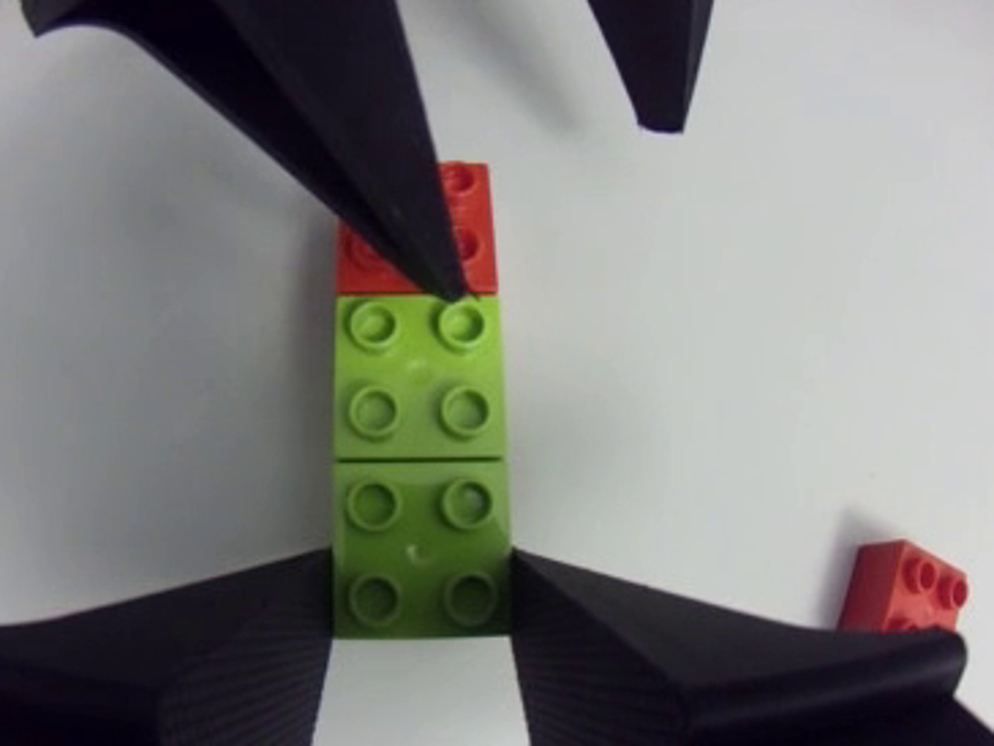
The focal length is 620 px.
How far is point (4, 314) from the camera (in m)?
0.14
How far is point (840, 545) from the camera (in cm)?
13.6
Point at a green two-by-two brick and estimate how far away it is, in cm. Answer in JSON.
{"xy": [420, 436], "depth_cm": 11.0}
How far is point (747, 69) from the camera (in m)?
0.18
